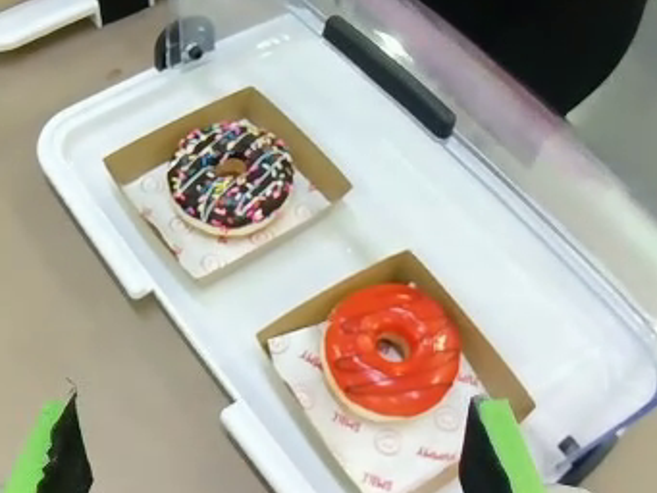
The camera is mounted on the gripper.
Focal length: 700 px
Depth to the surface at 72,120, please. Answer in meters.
0.524m

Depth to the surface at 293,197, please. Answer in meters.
0.530m

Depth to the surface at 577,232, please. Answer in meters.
0.324m

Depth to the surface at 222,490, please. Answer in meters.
0.419m

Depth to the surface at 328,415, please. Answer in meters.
0.442m

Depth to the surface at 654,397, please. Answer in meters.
0.313m

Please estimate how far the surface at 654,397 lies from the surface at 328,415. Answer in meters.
0.209m

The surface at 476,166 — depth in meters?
0.333m

